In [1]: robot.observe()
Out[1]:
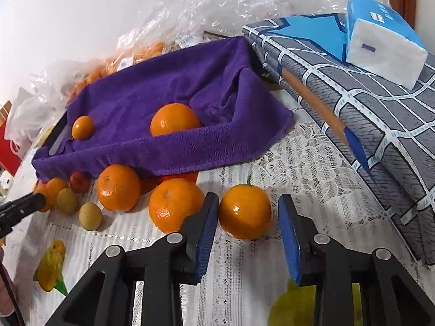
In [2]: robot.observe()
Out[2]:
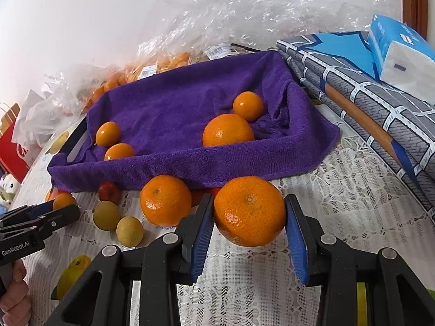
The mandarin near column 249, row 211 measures 0.037 meters across.
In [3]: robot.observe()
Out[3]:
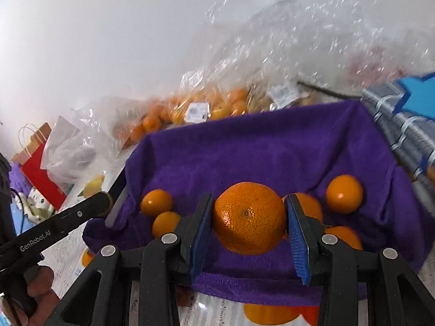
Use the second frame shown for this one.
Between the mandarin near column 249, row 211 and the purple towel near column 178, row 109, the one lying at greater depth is the purple towel.
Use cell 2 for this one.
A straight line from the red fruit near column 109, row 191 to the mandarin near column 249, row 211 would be 0.152 meters long.
